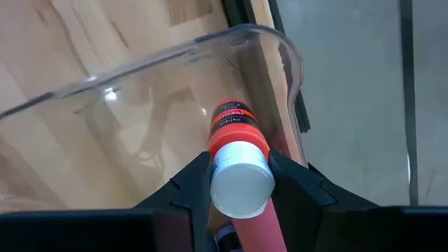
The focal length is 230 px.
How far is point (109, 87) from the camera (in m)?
0.201
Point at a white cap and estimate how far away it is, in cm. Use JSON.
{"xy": [243, 182], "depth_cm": 9.0}
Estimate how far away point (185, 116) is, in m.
0.223
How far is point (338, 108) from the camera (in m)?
1.247
